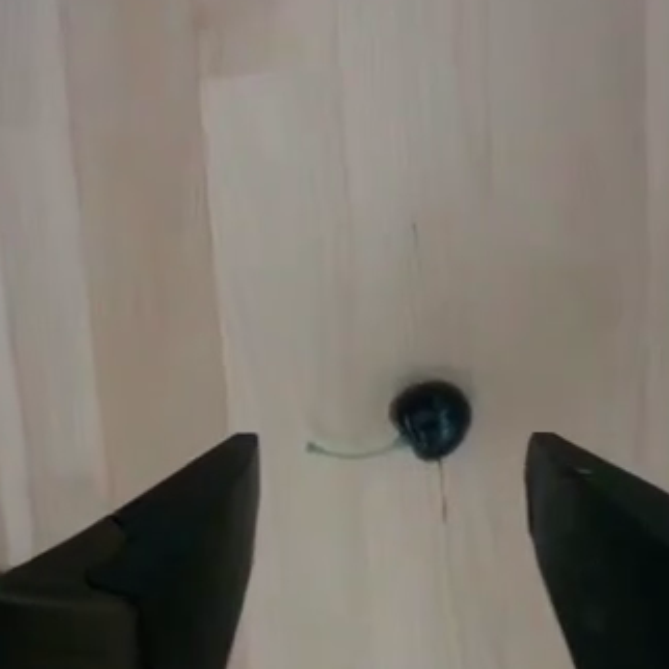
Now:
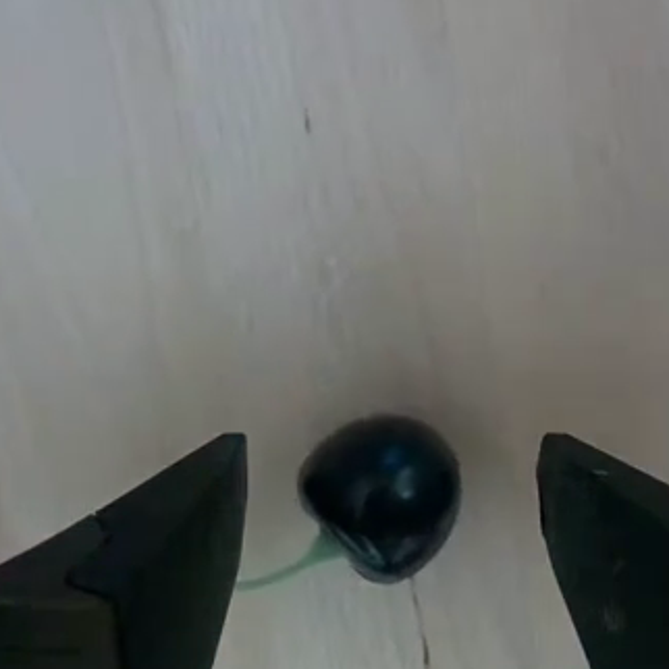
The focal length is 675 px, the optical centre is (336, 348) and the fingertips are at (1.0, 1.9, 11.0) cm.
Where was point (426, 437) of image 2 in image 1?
[455, 392]
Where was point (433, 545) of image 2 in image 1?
[455, 443]
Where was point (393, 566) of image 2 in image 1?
[433, 453]
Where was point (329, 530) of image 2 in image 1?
[404, 433]
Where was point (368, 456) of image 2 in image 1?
[426, 399]
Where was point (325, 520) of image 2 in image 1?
[402, 429]
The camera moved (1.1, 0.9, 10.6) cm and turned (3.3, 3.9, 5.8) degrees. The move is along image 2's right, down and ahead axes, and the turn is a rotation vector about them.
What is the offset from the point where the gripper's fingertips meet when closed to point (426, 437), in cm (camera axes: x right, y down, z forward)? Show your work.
Match in image 1: (455, 392)
Lens distortion: small
Corrected for the turn = (455, 392) rotated by (-3.3, -3.9, -5.8) degrees = (414, 421)
Parallax in y = 421 - 437 = -16 px
Pixels from centre = 421 - 348 = 73 px
Depth = (focal length * move down - pixels from centre * move ahead) / parallax = (675 * 0.9 - 73 * 10.6) / (-16) = (607.5 - 773.8) / (-16) = -166.3 / (-16) = 10.4 cm
Right of the camera = (x - centre x) * depth / focal length = (426 - 336) * 10.4 / 675 = 1.4 cm
Down from the camera = (y - centre y) * depth / focal length = (437 - 348) * 10.4 / 675 = 1.4 cm
From the fingertips = (right, down, depth) - fingertips = (1.4, 1.4, 10.4) - (1.0, 1.9, 11.0) = (0.4, -0.5, -0.6) cm
Would closing now pinch that exact spot? yes
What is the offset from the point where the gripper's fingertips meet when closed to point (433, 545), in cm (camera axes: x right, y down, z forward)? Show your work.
Match in image 1: (455, 443)
Lens distortion: small
Corrected for the turn = (455, 443) rotated by (-3.3, -3.9, -5.8) degrees = (420, 472)
Parallax in y = 472 - 545 = -73 px
Pixels from centre = 472 - 348 = 124 px
Depth = (focal length * move down - pixels from centre * move ahead) / parallax = (675 * 0.9 - 124 * 10.6) / (-73) = (607.5 - 1314.4) / (-73) = -706.9 / (-73) = 9.7 cm
Right of the camera = (x - centre x) * depth / focal length = (433 - 336) * 9.7 / 675 = 1.4 cm
Down from the camera = (y - centre y) * depth / focal length = (545 - 348) * 9.7 / 675 = 2.8 cm
From the fingertips = (right, down, depth) - fingertips = (1.4, 2.8, 9.7) - (1.0, 1.9, 11.0) = (0.4, 0.9, -1.3) cm
Would closing now pinch that exact spot? yes
